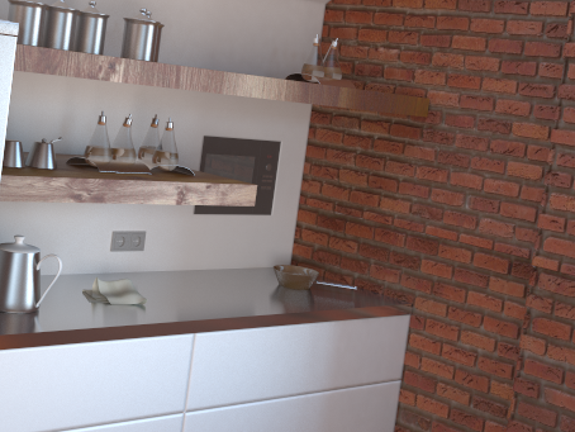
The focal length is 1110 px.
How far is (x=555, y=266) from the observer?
158 inches

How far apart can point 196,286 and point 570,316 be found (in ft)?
4.61

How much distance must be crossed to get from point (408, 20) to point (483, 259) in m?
1.05

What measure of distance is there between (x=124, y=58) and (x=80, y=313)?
850 millimetres

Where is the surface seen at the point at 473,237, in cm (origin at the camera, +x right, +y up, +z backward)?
(73, -8, -442)

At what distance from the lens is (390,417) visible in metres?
4.66

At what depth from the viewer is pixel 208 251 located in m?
4.75

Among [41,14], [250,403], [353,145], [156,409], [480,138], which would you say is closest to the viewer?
[41,14]

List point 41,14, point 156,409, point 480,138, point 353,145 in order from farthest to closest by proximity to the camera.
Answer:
point 353,145
point 480,138
point 156,409
point 41,14

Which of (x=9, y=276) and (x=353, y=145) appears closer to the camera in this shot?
(x=9, y=276)

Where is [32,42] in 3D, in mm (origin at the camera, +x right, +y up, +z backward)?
(-794, 540, -3425)

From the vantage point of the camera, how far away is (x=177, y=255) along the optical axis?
463 cm

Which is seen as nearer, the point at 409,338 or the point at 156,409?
the point at 156,409

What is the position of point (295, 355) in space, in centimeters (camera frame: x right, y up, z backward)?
(3, -51, -418)

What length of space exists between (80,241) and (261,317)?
0.79 meters

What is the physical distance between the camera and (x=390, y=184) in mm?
4712

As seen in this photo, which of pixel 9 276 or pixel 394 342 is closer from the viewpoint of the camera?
pixel 9 276

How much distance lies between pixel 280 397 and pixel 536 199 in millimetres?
1210

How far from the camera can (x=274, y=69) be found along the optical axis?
482 centimetres

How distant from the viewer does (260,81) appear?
12.7ft

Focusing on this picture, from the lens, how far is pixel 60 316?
3583 mm

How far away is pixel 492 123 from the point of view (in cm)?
436

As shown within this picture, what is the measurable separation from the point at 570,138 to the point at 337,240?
4.25 ft
